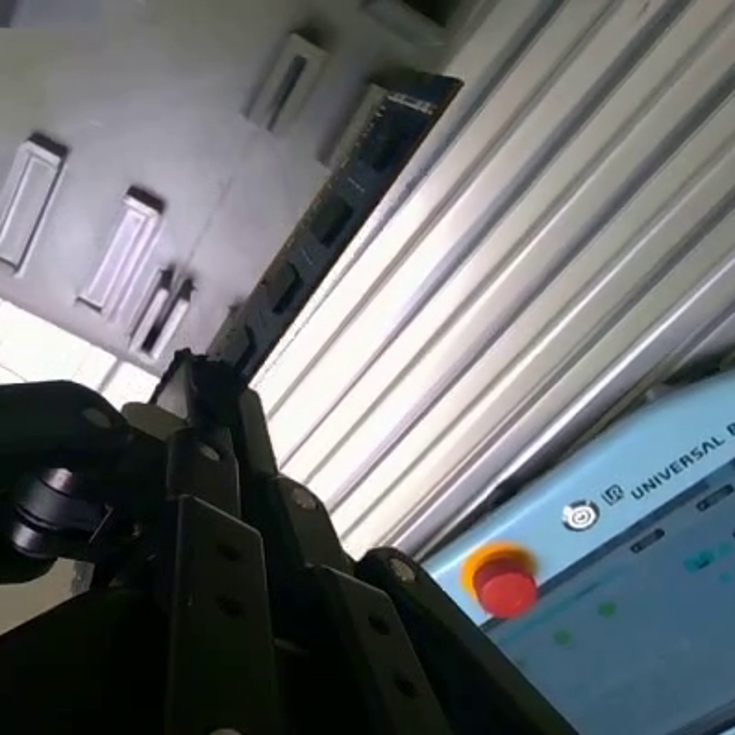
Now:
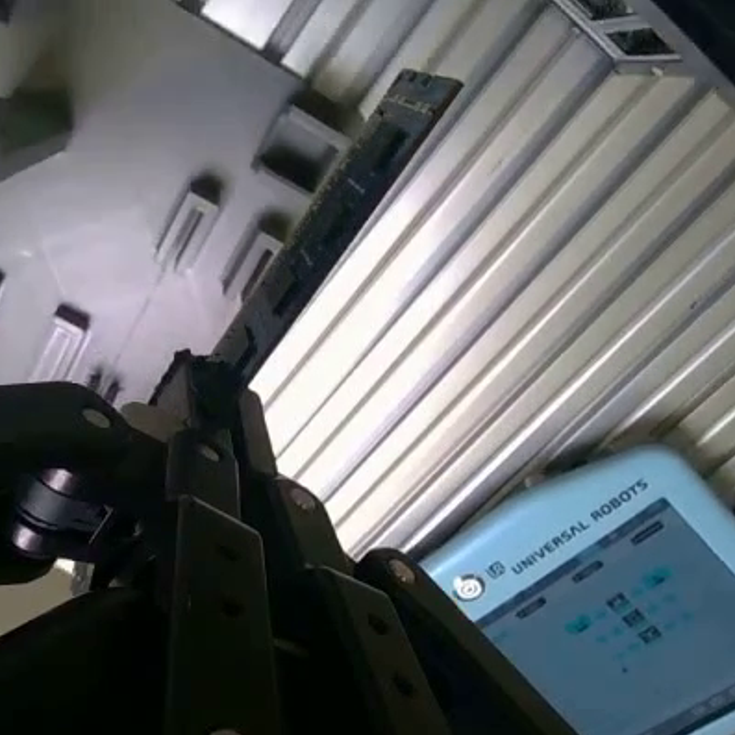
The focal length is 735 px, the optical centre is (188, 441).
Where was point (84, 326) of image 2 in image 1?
[159, 210]
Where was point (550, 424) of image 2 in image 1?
[672, 333]
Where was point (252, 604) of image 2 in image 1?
on the gripper
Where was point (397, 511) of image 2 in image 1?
[495, 434]
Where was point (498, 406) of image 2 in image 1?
[619, 308]
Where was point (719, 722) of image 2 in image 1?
out of view
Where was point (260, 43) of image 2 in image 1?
out of view
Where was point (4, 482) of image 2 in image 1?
on the gripper
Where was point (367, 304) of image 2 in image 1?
[479, 186]
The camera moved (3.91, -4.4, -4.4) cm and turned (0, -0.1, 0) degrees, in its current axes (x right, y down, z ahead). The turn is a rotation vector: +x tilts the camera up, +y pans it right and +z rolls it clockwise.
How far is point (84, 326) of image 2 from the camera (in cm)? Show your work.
Same point in image 1: (159, 210)
Lens distortion: small
With the camera's turn undone = (159, 210) rotated by (0, 0.1, 0) degrees = (160, 210)
Parallax in y = 210 - 326 = -116 px
Pixels from centre = 210 - 441 = -231 px
Depth = (focal length × move down - pixels from centre × move ahead) / parallax = (735 × (-4.4) - (-231) × (-4.4)) / (-116) = (-3234 - 1016.4) / (-116) = -4250.4 / (-116) = 36.6 cm
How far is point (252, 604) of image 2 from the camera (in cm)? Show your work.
Same point in image 1: it moves with the camera, so can't triangulate
Depth ≈ 8.5 cm
